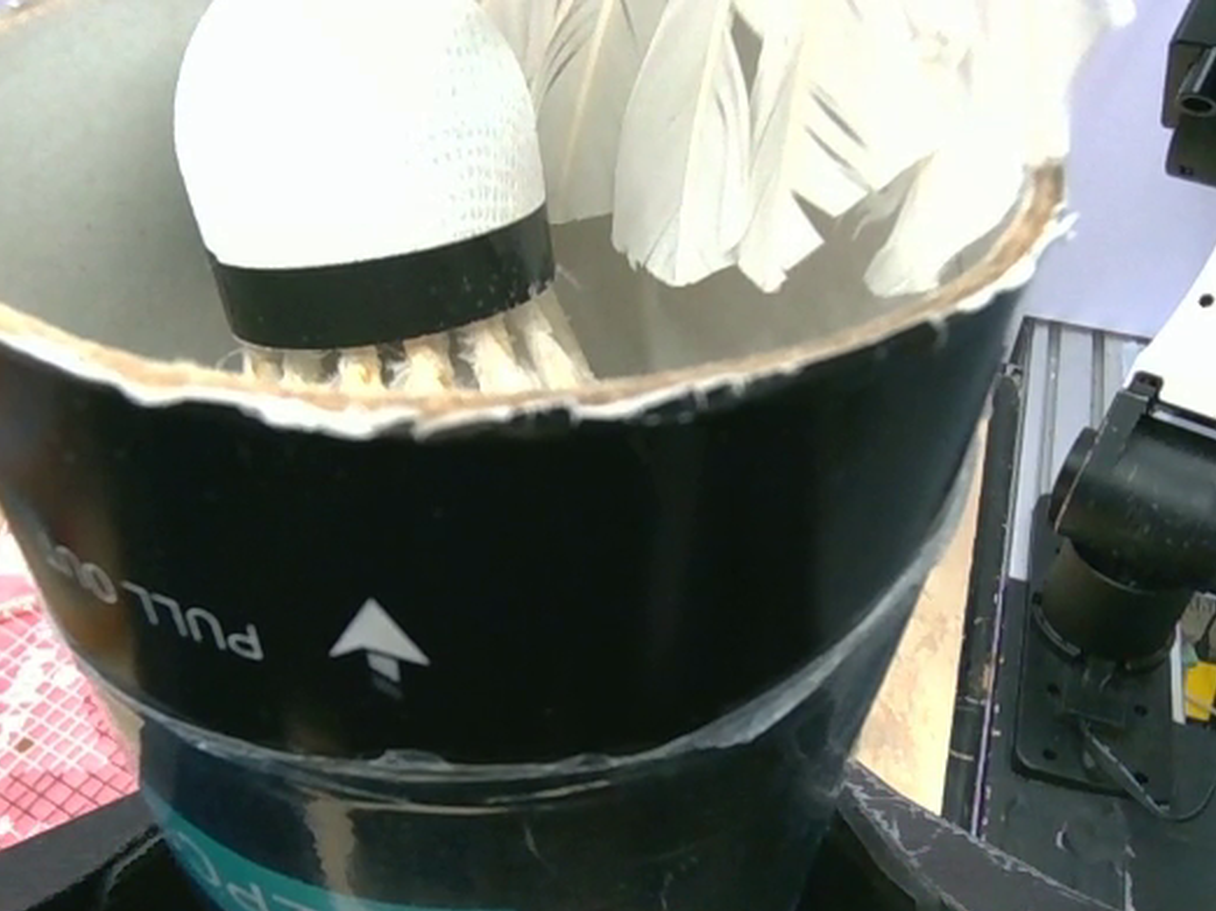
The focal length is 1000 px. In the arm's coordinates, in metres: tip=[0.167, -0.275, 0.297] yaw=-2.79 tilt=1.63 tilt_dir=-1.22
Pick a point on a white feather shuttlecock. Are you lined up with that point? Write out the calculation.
White feather shuttlecock: at (352, 115)
Where the gripper would land if it went straight down: (544, 737)
Error right in the picture ~ -0.007 m
Error up in the picture ~ -0.011 m (as if seen from straight overhead; perspective puts the point's pixel above the landing spot)
Picture right, in the arm's axes = (cos(yaw), sin(yaw)) = (cos(-2.79), sin(-2.79)) = (-0.939, -0.344)
Picture up, in the arm's axes = (-sin(yaw), cos(yaw)) = (0.344, -0.939)
Move = error right * picture right + error up * picture up = -0.007 * (-0.939, -0.344) + (-0.011) * (0.344, -0.939) = (0.003, 0.013) m
New position = tip + move = (0.167, -0.275) + (0.003, 0.013) = (0.170, -0.262) m
Length of the move = sqrt(0.003**2 + 0.013**2) = 0.013 m
Lined up (within 0.02 m)? 0.013 < 0.02, so yes
